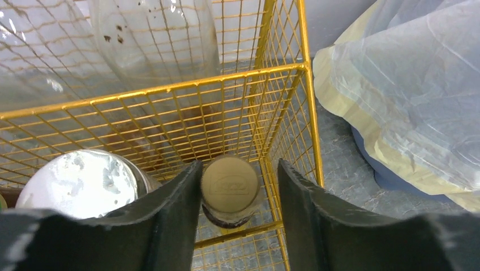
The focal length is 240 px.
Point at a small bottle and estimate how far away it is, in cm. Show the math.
Pixel: (230, 183)
Endpoints: (202, 193), (259, 190)
Size in the image = sqrt((259 - 202)^2 + (193 - 190)^2) = 57 px
Actual size ≈ 2.9 cm
Depth = focal length * actual size / size in the image = 240 * 2.9 / 57 = 12.2 cm
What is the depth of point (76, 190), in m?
0.12
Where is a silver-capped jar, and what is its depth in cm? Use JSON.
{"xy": [89, 182], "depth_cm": 11.8}
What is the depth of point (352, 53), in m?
0.19
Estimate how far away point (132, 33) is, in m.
0.10
